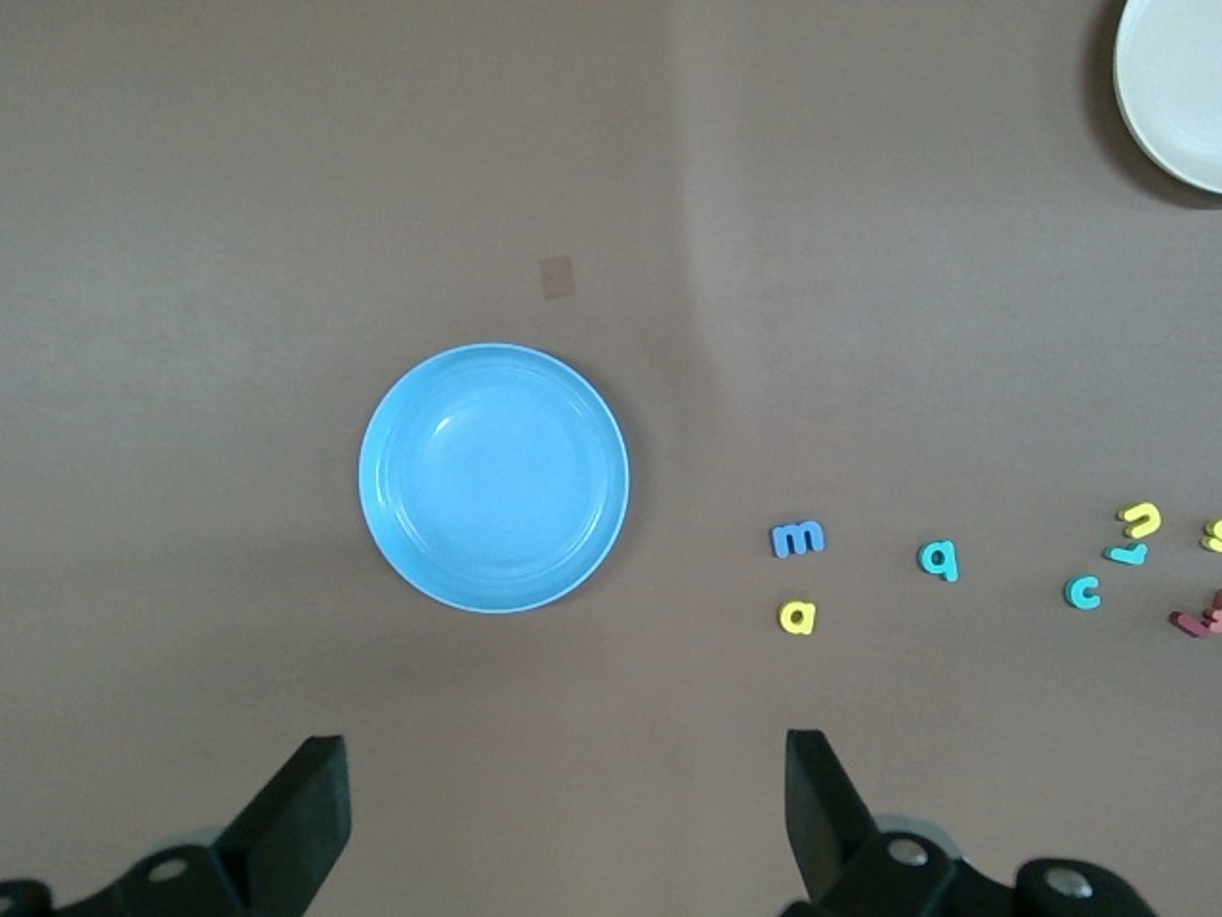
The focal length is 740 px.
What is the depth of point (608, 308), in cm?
55.0
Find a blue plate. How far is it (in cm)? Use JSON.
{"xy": [493, 457], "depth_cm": 55.8}
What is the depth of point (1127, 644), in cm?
56.4
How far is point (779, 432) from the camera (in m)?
0.556
